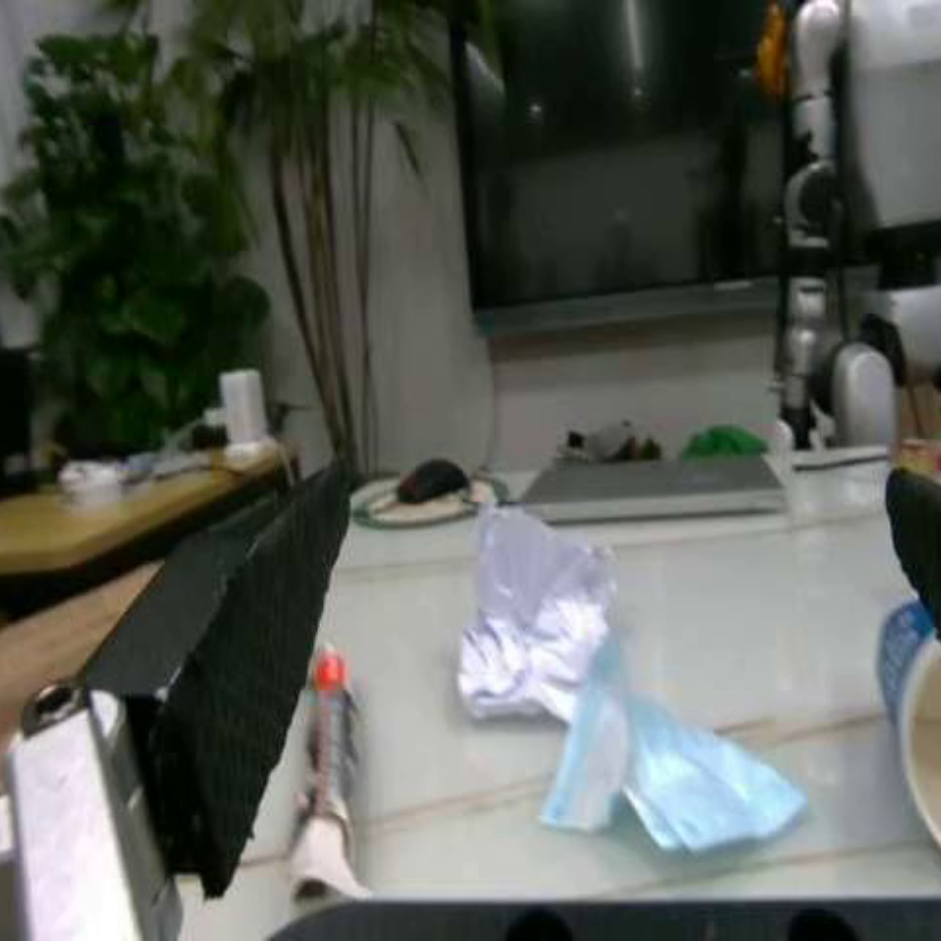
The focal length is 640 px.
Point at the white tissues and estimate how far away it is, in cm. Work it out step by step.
Position in the image: (538, 628)
Edges: (475, 610), (607, 630)
Apparent span = sqrt((607 - 475)^2 + (630 - 610)^2) = 134 px
Physical span ≈ 9.6 cm
Distance from the camera = focal length * physical span / apparent span = 640 * 9.6 / 134 = 45.9 cm
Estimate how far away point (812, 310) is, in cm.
107.9
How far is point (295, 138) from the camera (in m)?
2.357
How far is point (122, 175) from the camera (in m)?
2.288
